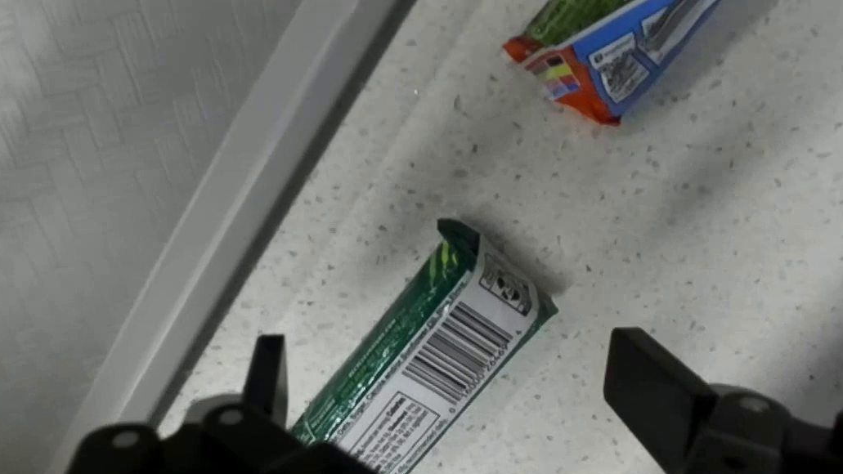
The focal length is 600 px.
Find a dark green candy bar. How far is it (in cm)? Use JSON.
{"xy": [428, 359], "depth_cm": 20.0}
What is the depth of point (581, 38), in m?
0.16
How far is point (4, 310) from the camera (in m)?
0.19
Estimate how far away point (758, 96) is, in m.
0.20
